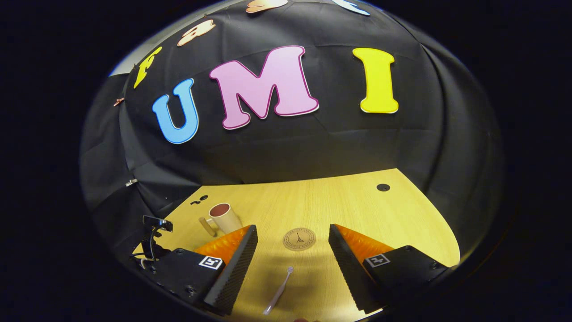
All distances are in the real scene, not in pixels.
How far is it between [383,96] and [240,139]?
582 millimetres

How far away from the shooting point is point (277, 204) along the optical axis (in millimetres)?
521

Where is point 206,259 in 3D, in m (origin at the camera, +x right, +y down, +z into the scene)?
(-0.054, 0.073, 0.066)

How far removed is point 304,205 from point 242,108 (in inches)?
17.69

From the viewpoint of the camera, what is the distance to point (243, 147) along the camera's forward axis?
0.56 meters

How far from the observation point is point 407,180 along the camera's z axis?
438 millimetres

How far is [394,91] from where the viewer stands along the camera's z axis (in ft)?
1.16

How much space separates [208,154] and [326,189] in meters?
0.55

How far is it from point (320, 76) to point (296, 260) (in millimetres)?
615

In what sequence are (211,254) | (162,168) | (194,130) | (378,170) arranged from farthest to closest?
(162,168)
(378,170)
(194,130)
(211,254)

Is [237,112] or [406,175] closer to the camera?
[237,112]

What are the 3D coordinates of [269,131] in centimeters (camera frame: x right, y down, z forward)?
(-6.2, -13.9, 51.0)

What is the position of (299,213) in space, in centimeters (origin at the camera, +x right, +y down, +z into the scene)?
(4.3, 18.4, 44.9)

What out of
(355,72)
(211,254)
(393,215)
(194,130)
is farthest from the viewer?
(194,130)

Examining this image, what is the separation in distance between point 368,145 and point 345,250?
1.725 ft

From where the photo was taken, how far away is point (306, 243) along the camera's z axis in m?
0.33

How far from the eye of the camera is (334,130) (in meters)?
0.49

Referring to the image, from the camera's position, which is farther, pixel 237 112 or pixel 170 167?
pixel 170 167

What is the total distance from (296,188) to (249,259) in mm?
503

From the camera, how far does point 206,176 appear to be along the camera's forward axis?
0.70m

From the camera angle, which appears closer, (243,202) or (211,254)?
(211,254)

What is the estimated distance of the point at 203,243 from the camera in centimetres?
35.0

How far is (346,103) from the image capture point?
1.397ft
